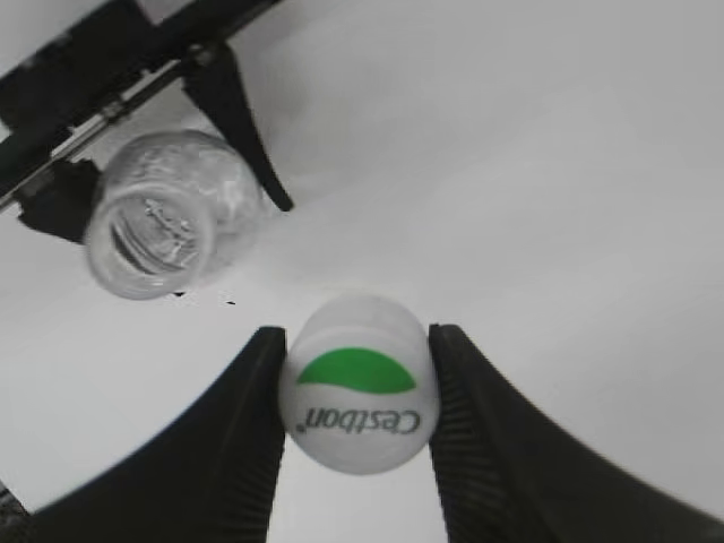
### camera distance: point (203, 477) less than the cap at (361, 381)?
Yes

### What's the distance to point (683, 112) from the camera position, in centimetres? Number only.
33

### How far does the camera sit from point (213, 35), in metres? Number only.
0.22

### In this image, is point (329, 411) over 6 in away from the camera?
No

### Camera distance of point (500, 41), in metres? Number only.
0.32

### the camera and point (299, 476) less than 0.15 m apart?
No

